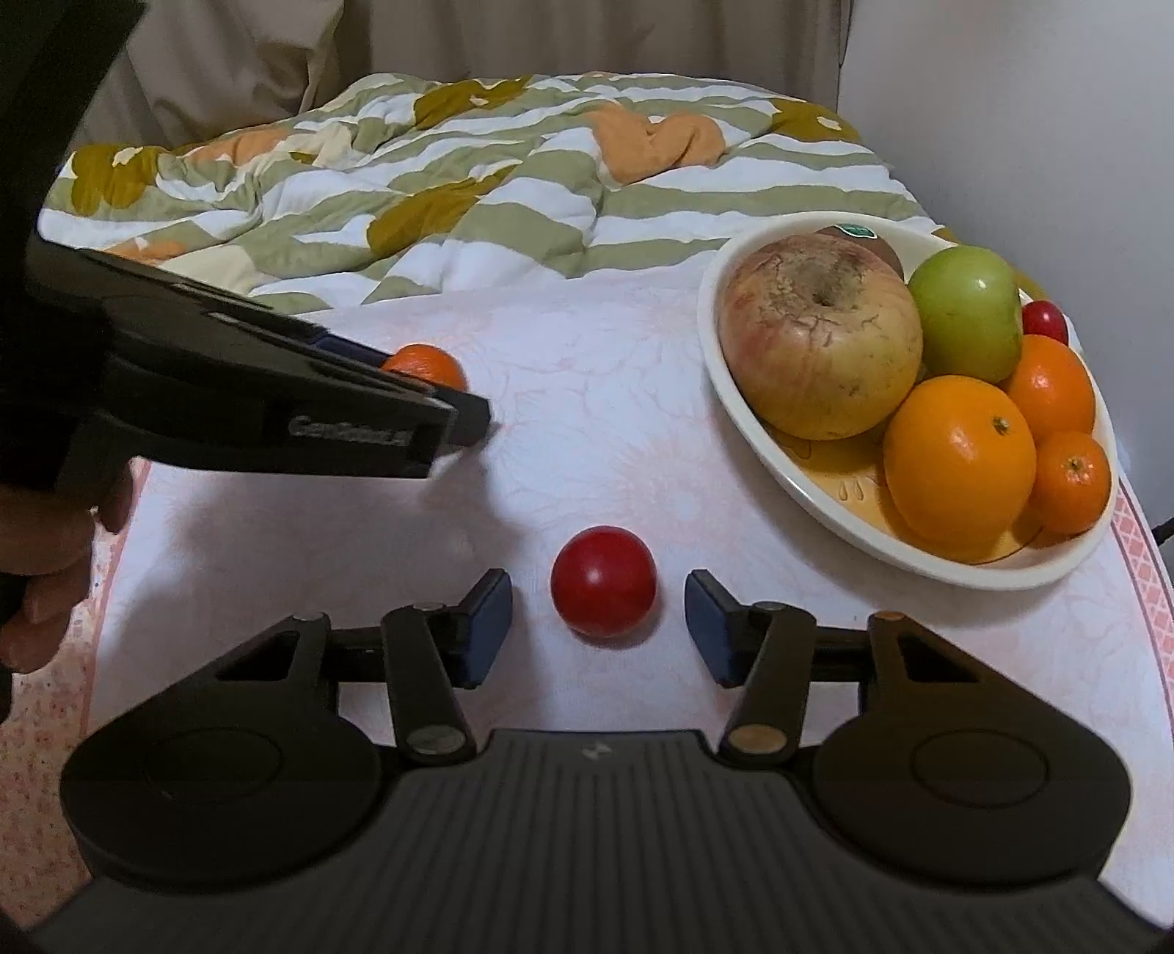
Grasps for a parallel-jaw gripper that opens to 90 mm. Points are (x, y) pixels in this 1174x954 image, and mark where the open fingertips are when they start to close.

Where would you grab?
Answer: [[520, 590], [688, 589]]

